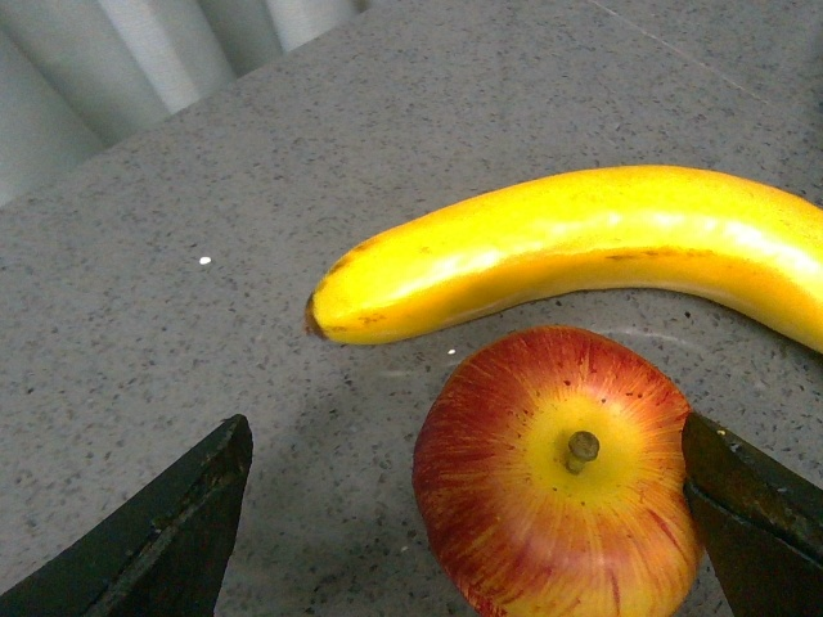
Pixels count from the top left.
Input: Wedging a spacer between the gripped apple and the banana, should it be placed just left or right of the gripped apple in the image?
Output: Right.
Input: If the gripped apple is to end up where the banana is now, must it go right or left in the camera view?
Output: Right.
Input: If a depth cutoff kept only the closer of the gripped apple and the banana, would the gripped apple be cut out?
Output: No.
Input: For an observer way out past the banana and the gripped apple, facing the camera, which would be the foreground object, the banana or the gripped apple?
Output: The banana.
